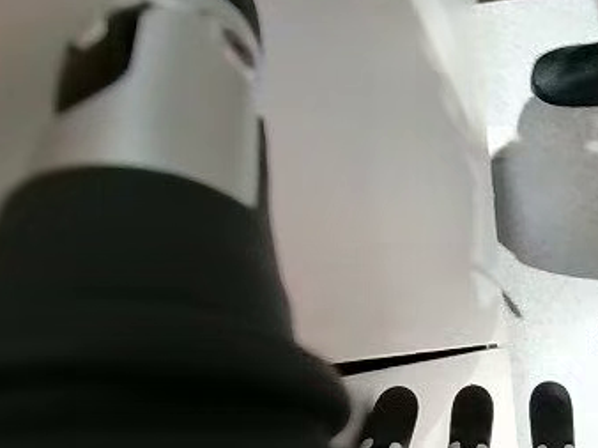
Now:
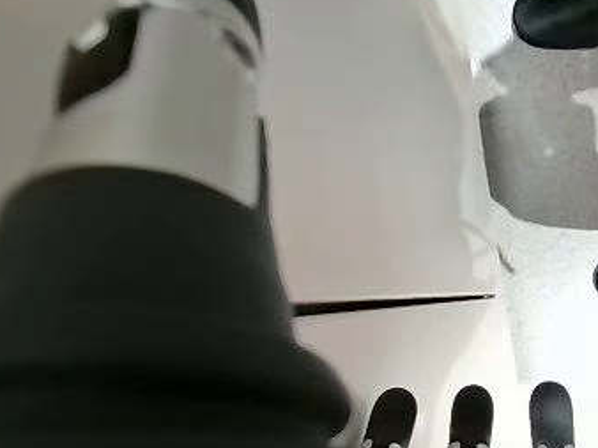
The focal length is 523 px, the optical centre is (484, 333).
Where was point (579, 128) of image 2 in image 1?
[590, 177]
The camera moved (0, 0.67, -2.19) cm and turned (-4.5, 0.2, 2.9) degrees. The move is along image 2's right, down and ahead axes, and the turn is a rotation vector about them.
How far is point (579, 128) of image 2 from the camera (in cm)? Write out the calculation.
Match in image 1: (590, 177)
Lens distortion: small
Corrected for the turn = (590, 177) rotated by (4.5, -0.2, -2.9) degrees = (582, 126)
Shift in x = 582 - 579 = 3 px, too small to triangulate
Depth by eye ≈ 56.1 cm
